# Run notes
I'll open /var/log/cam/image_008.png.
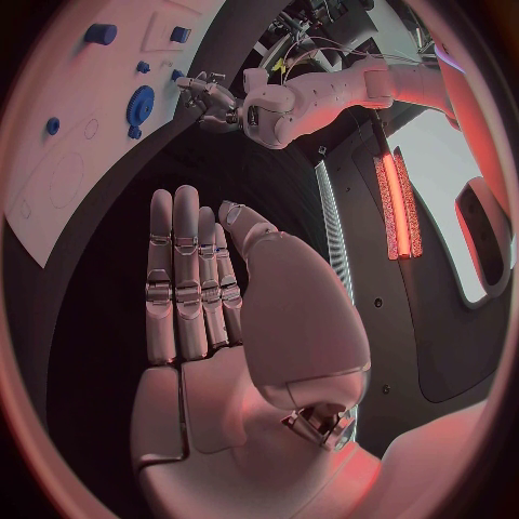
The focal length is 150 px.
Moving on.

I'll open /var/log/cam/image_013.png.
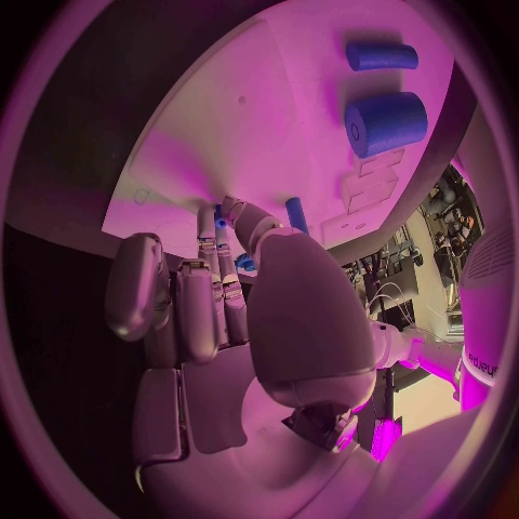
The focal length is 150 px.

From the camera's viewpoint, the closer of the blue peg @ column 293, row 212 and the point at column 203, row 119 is the point at column 203, row 119.
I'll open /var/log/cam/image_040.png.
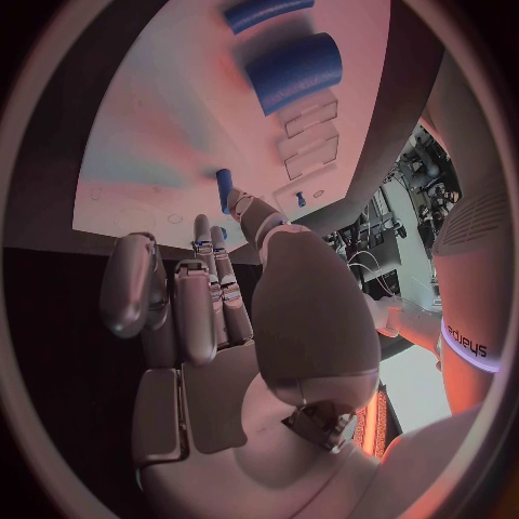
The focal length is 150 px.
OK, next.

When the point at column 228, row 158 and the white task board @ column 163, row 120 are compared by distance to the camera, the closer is the white task board @ column 163, row 120.
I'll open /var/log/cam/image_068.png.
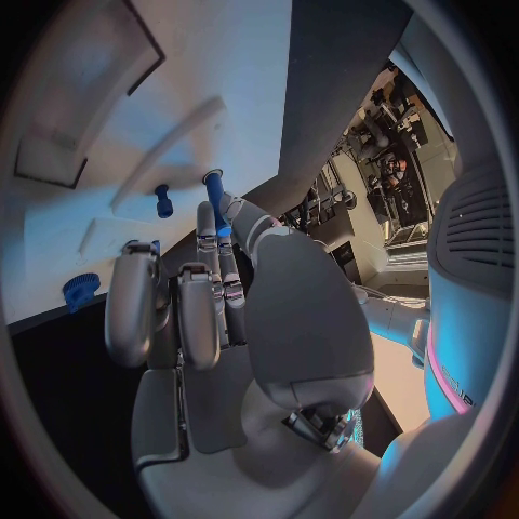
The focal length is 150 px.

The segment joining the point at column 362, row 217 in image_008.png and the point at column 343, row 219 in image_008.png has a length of 1 foot.
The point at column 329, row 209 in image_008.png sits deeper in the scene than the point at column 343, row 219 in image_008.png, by 1 foot.
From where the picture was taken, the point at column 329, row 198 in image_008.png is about 8 feet away.
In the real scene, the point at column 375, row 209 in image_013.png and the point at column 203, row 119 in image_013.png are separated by 1 foot, point to point.
